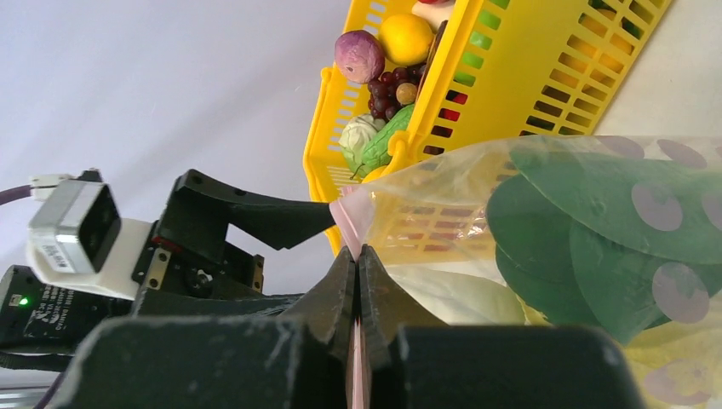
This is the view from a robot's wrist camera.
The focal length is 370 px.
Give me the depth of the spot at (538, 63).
32.1 centimetres

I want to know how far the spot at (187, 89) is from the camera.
72.1 centimetres

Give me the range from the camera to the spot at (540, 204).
18.2 centimetres

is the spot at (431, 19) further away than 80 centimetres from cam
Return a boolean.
false

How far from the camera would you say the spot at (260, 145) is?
79.2 centimetres

